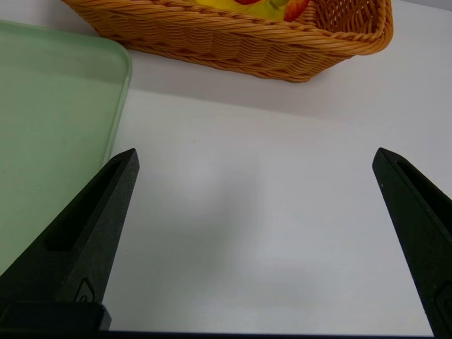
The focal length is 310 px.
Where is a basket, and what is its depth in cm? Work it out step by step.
Location: (222, 39)
Endpoints: (115, 40), (390, 40)
Size in the image = 390 - 115 = 275 px
True size ≈ 24.7 cm
Distance from the camera = focal length × true size / size in the image = 310 × 24.7 / 275 = 27.8 cm
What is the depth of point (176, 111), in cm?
28.9
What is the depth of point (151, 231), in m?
0.243
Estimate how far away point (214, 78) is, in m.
0.312
